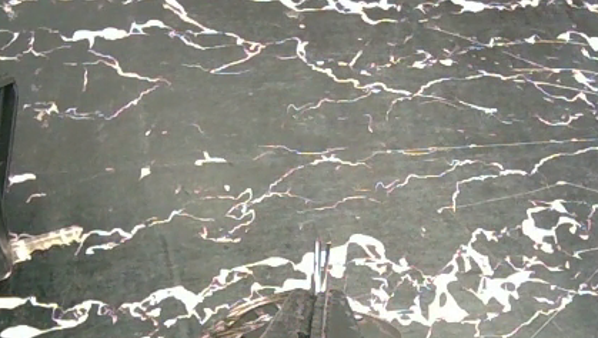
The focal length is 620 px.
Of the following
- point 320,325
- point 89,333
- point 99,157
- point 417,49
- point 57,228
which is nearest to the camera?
point 320,325

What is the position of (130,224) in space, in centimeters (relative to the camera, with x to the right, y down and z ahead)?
(-8.3, 2.8, 31.3)

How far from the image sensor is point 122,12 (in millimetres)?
390

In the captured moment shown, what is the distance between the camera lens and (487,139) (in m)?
0.397

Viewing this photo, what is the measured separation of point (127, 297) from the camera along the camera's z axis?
0.293m

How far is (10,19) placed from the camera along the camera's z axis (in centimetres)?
37.0

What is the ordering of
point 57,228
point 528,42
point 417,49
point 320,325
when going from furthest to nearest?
point 528,42 → point 417,49 → point 57,228 → point 320,325

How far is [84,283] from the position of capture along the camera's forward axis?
11.52 inches

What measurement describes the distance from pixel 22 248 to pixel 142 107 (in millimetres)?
101

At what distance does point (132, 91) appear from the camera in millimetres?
359

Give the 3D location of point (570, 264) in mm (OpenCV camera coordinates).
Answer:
(162, 57, 355)

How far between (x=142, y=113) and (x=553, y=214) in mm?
252

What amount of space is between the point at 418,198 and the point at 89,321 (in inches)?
7.45

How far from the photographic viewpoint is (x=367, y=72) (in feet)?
1.333

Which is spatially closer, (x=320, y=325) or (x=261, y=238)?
(x=320, y=325)

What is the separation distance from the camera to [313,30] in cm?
41.7

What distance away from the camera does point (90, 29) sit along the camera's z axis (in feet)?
1.239

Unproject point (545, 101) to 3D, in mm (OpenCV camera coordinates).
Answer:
(174, -47, 429)

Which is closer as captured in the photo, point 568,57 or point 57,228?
point 57,228

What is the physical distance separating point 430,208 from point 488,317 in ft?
0.233

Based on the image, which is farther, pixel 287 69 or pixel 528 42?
pixel 528 42

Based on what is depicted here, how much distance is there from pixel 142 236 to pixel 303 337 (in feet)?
0.720

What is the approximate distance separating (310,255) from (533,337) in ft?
0.428
